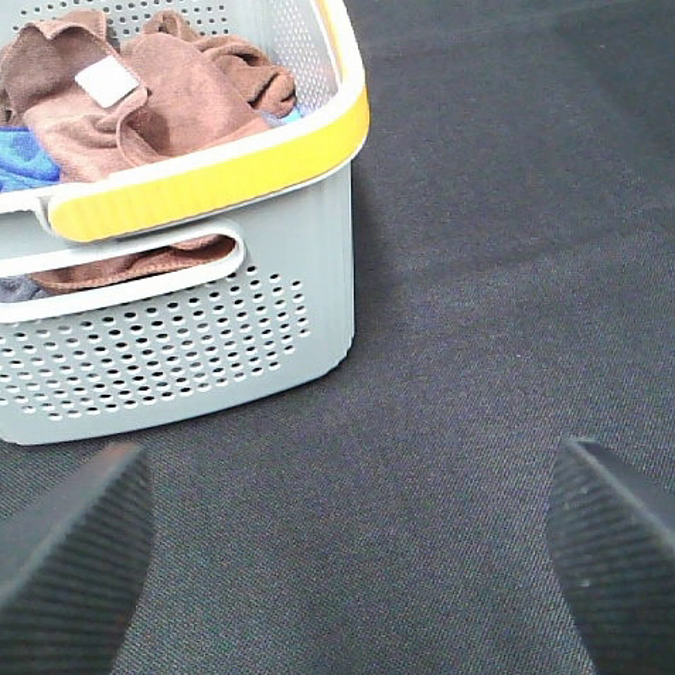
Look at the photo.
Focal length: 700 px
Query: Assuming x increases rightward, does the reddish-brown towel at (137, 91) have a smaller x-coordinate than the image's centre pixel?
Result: Yes.
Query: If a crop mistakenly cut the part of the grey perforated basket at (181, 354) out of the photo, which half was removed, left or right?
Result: Left.
